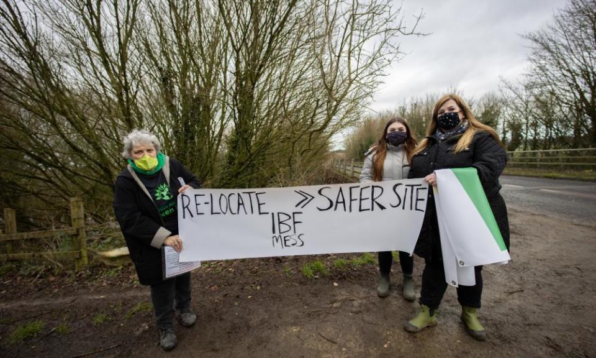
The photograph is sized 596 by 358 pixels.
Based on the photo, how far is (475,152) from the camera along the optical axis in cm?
201

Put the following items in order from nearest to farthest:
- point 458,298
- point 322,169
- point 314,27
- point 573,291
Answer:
point 458,298, point 573,291, point 314,27, point 322,169

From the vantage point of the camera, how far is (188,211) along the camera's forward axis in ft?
7.62

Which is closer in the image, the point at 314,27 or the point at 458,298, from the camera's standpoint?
the point at 458,298

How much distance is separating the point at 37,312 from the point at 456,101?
16.9ft

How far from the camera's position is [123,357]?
7.16 feet

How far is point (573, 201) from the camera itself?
6.88 meters

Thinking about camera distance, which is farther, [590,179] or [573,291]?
[590,179]

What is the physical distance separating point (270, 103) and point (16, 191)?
5722 millimetres

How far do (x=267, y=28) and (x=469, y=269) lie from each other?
4.67 meters

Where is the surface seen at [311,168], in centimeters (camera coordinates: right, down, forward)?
(37, -29, 679)

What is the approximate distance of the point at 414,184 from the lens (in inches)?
93.1

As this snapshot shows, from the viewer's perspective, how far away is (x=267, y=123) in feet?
17.3

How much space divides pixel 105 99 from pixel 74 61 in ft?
2.42

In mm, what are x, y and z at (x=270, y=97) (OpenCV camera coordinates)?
(-549, -1647, 5156)

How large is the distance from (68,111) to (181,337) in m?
4.75

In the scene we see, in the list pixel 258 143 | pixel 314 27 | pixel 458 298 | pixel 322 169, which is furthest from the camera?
pixel 322 169

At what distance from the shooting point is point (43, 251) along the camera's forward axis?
450cm

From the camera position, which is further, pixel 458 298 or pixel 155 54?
pixel 155 54

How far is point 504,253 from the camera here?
6.26 feet

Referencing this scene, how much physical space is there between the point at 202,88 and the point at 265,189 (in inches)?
133

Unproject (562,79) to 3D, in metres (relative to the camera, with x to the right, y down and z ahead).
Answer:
(14.34, -5.41, 13.77)

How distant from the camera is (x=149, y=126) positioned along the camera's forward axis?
204 inches
